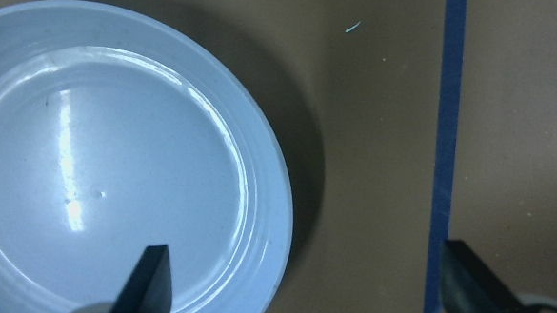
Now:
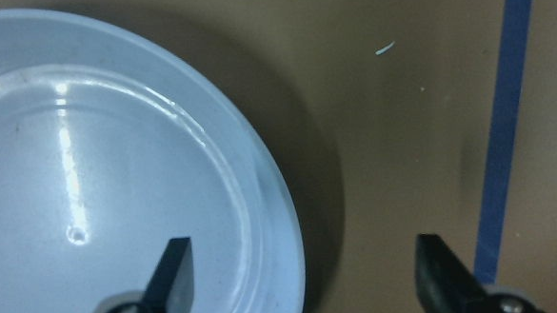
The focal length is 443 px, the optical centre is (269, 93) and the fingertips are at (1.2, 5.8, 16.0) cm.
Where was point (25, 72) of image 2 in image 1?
[53, 55]
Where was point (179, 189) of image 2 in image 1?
[186, 150]
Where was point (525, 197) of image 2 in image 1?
[470, 146]
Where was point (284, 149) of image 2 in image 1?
[274, 112]
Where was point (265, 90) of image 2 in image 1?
[257, 63]
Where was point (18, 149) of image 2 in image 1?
[48, 121]
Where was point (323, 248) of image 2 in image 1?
[307, 193]
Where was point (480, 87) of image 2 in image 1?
[430, 56]
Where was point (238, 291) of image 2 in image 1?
[237, 234]
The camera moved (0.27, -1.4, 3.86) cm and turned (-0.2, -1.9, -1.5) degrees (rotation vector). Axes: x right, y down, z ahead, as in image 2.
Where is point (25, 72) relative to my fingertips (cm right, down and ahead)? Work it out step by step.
Same point in image 1: (53, 55)
Lens distortion: small
Without the rotation = (53, 55) rotated by (0.2, 1.9, 1.5) degrees = (72, 49)
Parallax in x = 72 - 25 = 47 px
Pixels from centre = 72 - 269 = -197 px
Depth = (focal length * move right - pixels from centre * move ahead) / parallax = (443 * 0.27 - (-197) * 3.86) / 47 = (119.61 - (-760.42)) / 47 = 880.03 / 47 = 18.7 cm
Right of the camera = (x - centre x) * depth / focal length = (25 - 269) * 18.7 / 443 = -10.3 cm
Down from the camera = (y - centre y) * depth / focal length = (72 - 93) * 18.7 / 443 = -0.9 cm
Offset = (right, down, depth) - fingertips = (-10.3, -0.9, 18.7) - (1.2, 5.8, 16.0) = (-11.5, -6.7, 2.7) cm
Between the fingers? no
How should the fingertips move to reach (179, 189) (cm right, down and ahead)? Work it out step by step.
Same point in image 1: (186, 150)
Lens distortion: small
Without the rotation = (186, 150) rotated by (0.2, 1.9, 1.5) degrees = (200, 146)
Parallax in y = 146 - 189 = -43 px
Pixels from centre = 146 - 93 = 53 px
Depth = (focal length * move down - pixels from centre * move ahead) / parallax = (443 * (-1.4) - 53 * 3.86) / (-43) = (-620.2 - 204.58) / (-43) = -824.78 / (-43) = 19.2 cm
Right of the camera = (x - centre x) * depth / focal length = (179 - 269) * 19.2 / 443 = -3.9 cm
Down from the camera = (y - centre y) * depth / focal length = (189 - 93) * 19.2 / 443 = 4.2 cm
Offset = (right, down, depth) - fingertips = (-3.9, 4.2, 19.2) - (1.2, 5.8, 16.0) = (-5.1, -1.6, 3.2) cm
Between the fingers? no
